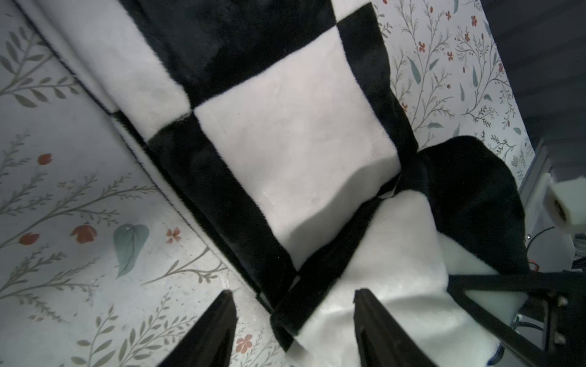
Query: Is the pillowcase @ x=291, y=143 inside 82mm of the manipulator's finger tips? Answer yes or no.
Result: No
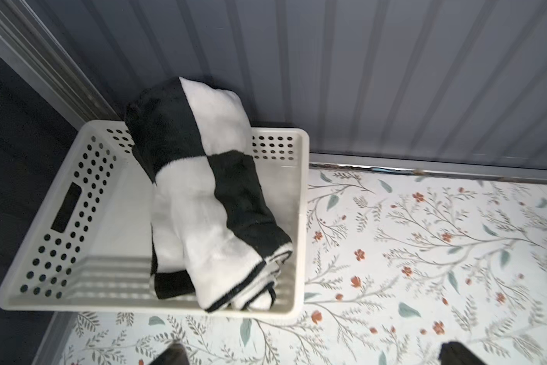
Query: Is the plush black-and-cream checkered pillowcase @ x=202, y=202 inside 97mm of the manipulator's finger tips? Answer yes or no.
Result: No
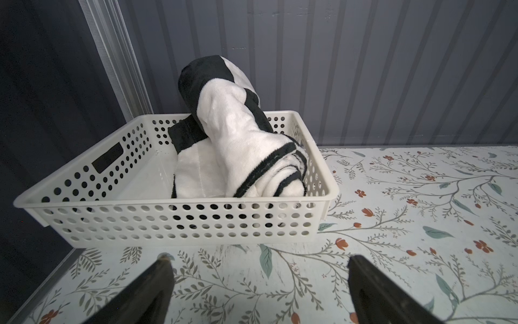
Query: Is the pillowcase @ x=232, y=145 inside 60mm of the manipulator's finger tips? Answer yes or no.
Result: No
